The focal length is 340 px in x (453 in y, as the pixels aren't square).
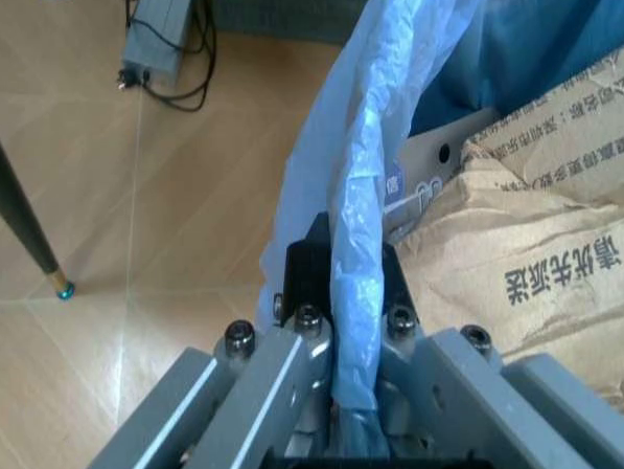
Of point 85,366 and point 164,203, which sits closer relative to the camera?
point 85,366

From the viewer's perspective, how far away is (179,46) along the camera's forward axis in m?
0.918

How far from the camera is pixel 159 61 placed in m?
0.895

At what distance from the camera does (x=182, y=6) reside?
0.952 metres

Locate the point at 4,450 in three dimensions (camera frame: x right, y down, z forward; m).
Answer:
(-0.581, 0.306, 0.626)

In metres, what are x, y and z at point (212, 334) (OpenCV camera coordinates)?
(-0.225, 0.170, 0.763)

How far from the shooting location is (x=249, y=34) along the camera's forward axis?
40.56 inches

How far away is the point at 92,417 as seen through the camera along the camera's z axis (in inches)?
26.37

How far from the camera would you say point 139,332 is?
733 mm

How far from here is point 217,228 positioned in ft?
2.754

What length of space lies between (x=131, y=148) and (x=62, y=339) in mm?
370

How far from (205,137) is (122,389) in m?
0.496

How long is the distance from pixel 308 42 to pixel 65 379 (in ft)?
3.049

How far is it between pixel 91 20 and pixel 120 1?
0.304 ft

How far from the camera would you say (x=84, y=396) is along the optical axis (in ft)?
2.222

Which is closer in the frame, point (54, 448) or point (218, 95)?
point (54, 448)

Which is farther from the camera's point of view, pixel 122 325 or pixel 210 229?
pixel 210 229

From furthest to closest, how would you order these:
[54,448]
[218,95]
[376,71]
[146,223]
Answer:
[218,95] > [146,223] > [54,448] > [376,71]

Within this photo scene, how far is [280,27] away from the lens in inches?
40.51

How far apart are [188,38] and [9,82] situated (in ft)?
1.475

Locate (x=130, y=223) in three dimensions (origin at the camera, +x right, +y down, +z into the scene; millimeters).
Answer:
(-433, -19, 796)

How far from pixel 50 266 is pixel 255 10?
728 millimetres

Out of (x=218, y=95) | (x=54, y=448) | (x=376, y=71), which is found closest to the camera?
(x=376, y=71)
